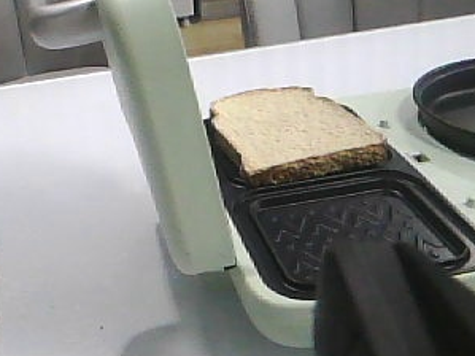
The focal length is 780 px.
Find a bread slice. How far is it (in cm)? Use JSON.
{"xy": [285, 134], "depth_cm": 58.4}
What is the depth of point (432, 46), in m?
0.92
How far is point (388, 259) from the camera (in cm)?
10.7
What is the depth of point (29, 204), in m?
0.67
